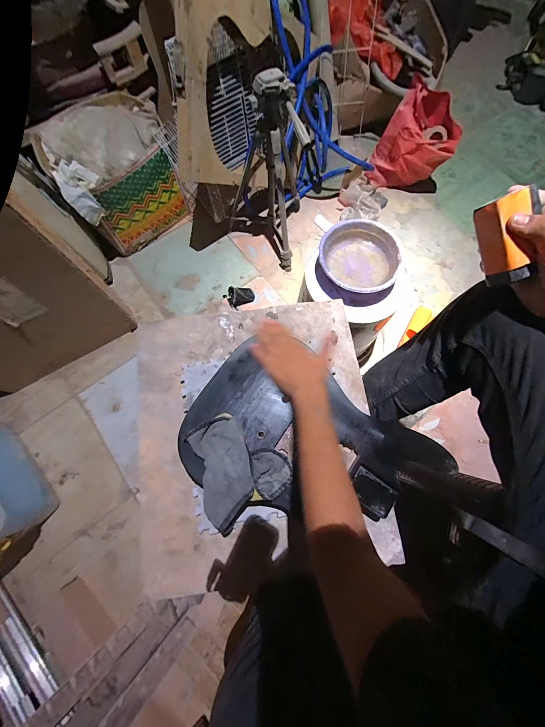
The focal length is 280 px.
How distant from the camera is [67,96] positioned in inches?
36.83

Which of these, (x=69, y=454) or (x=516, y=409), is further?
(x=69, y=454)

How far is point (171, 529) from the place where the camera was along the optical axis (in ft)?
1.614

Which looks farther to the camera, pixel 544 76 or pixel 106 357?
pixel 544 76

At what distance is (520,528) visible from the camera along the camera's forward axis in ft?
1.151

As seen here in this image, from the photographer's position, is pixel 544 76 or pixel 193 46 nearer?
pixel 193 46

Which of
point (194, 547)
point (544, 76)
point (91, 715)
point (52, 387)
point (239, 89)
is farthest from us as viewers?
point (544, 76)

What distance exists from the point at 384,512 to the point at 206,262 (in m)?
1.028

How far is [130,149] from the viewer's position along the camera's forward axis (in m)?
0.900

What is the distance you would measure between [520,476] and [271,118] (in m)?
0.941

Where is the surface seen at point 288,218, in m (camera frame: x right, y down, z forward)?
(0.070, -0.618, 1.188)

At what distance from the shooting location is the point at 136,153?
35.39 inches

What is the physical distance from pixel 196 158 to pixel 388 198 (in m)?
0.838

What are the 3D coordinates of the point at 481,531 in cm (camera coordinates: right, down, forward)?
(29.3, 23.6, 39.1)

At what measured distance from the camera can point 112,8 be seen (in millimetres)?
891

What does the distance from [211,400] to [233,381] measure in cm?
5.2

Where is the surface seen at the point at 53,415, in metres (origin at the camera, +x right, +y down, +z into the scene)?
(-0.742, 0.178, 0.946)

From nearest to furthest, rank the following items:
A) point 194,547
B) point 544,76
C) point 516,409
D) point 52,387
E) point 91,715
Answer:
point 516,409 < point 194,547 < point 91,715 < point 52,387 < point 544,76

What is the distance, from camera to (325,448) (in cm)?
36.9

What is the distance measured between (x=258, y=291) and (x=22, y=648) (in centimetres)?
127.1

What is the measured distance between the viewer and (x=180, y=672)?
0.712 m

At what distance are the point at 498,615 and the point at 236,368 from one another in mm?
464

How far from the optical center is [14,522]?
0.717 m
